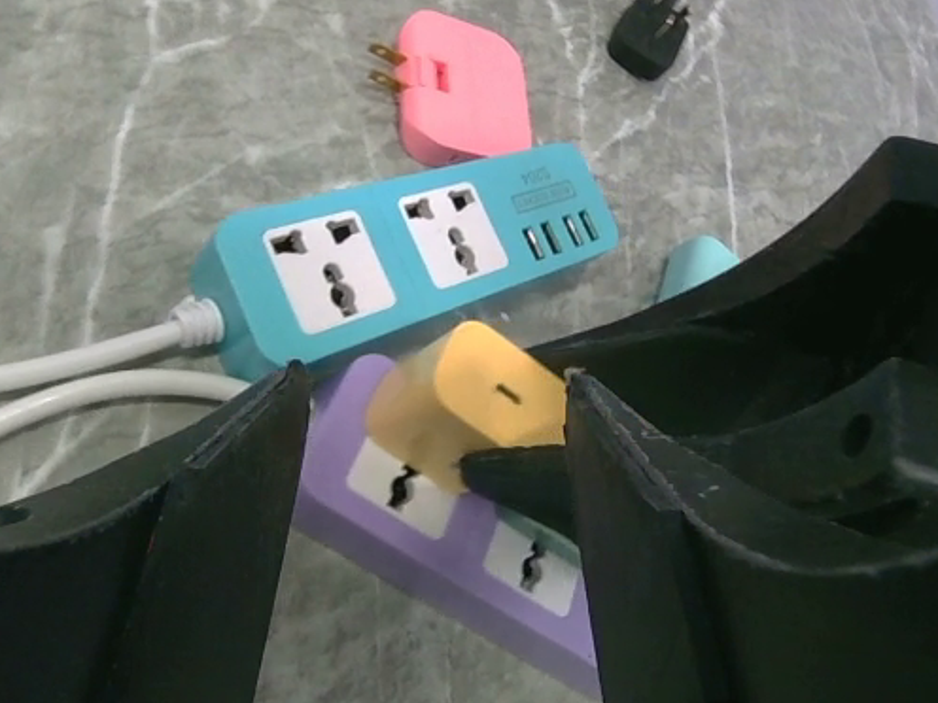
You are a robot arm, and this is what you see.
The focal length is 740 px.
Increasing the gripper's distance from the teal power strip at [413, 246] requires a lateral move to the right.
Along the image's vertical axis, the teal power strip at [413, 246] is displaced from the purple power strip at [451, 567] in this direction: up.
